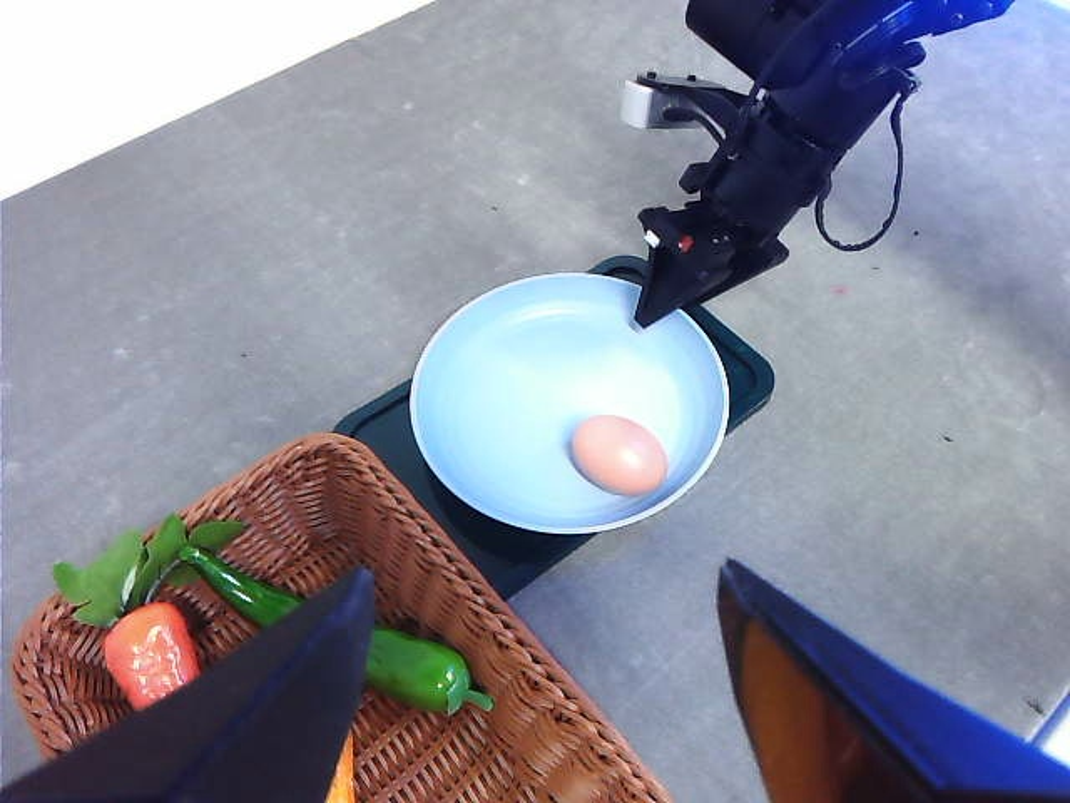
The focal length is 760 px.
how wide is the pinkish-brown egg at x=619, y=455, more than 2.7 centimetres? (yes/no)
yes
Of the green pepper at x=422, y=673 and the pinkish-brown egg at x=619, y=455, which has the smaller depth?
green pepper
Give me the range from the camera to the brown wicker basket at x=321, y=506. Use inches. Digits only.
17.5
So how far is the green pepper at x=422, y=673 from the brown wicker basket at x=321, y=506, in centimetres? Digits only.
12.4
